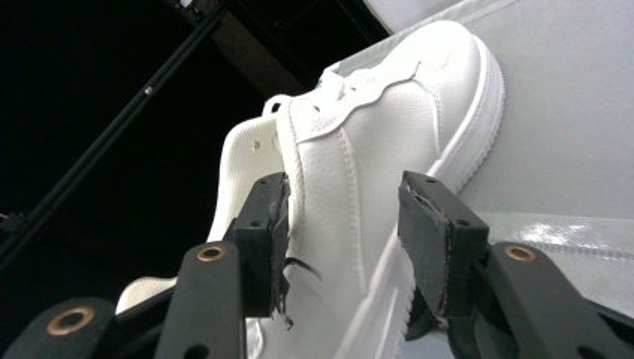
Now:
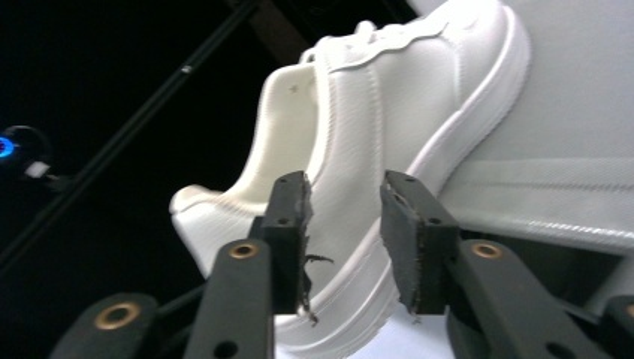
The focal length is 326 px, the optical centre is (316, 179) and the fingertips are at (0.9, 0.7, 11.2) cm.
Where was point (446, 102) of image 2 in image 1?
[425, 152]
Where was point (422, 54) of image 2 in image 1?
[397, 102]
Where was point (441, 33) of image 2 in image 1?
[414, 76]
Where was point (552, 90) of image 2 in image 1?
[532, 128]
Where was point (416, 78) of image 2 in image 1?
[392, 130]
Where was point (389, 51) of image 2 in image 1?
[361, 107]
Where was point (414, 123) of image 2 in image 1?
[393, 182]
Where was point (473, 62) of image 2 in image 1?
[450, 104]
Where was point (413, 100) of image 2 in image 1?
[392, 155]
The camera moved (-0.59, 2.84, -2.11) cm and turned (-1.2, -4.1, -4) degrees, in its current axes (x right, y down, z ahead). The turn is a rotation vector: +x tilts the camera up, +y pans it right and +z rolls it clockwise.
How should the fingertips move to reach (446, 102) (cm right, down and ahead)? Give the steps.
In image 1: (425, 152)
Lens distortion: small
Without the rotation = (425, 152) rotated by (1.2, 4.1, 4) degrees = (454, 153)
Shift in y = 153 - 102 = 51 px
Pixels from centre = 153 - 179 = -26 px
Depth = (focal length × move down - pixels from centre × move ahead) / shift = (326 × 2.84 - (-26) × (-2.11)) / 51 = (925.84 - 54.86) / 51 = 870.98 / 51 = 17.1 cm
Right of the camera = (x - centre x) × depth / focal length = (446 - 316) × 17.1 / 326 = 6.8 cm
Down from the camera = (y - centre y) × depth / focal length = (102 - 179) × 17.1 / 326 = -4.0 cm
From the fingertips = (right, down, depth) - fingertips = (6.8, -4.0, 17.1) - (0.9, 0.7, 11.2) = (5.9, -4.7, 5.9) cm
Would the fingertips close on that exact spot? no
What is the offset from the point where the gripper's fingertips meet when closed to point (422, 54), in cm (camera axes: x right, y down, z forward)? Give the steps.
In image 1: (397, 102)
Lens distortion: small
Without the rotation = (397, 102) rotated by (1.2, 4.1, 4) degrees = (428, 100)
Shift in y = 100 - 54 = 46 px
Pixels from centre = 100 - 179 = -79 px
Depth = (focal length × move down - pixels from centre × move ahead) / shift = (326 × 2.84 - (-79) × (-2.11)) / 46 = (925.84 - 166.69) / 46 = 759.15 / 46 = 16.5 cm
Right of the camera = (x - centre x) × depth / focal length = (422 - 316) × 16.5 / 326 = 5.4 cm
Down from the camera = (y - centre y) × depth / focal length = (54 - 179) × 16.5 / 326 = -6.3 cm
From the fingertips = (right, down, depth) - fingertips = (5.4, -6.3, 16.5) - (0.9, 0.7, 11.2) = (4.5, -7.0, 5.3) cm
Would the fingertips close on that exact spot? no
